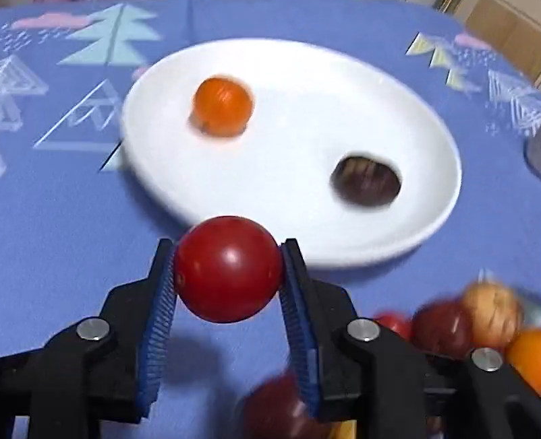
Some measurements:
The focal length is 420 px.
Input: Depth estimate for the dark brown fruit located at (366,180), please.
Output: The dark brown fruit located at (366,180) sits about 10.9 inches away.
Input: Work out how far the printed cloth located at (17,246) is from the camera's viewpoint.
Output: It's about 8.8 inches away.
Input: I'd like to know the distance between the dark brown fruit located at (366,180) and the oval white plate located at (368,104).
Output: roughly 4.9 inches
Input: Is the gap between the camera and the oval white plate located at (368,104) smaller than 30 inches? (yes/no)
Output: yes
